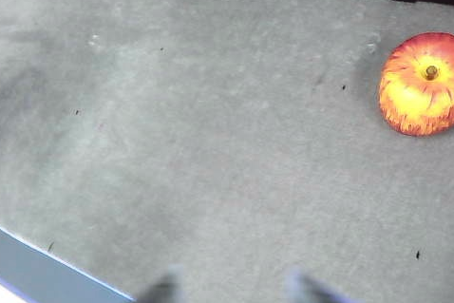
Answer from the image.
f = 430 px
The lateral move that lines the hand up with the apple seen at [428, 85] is 137 millimetres right.
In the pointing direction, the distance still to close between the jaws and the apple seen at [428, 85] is 199 millimetres.
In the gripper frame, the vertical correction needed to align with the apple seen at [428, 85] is 37 millimetres up.
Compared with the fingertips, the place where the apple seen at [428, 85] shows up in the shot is higher.
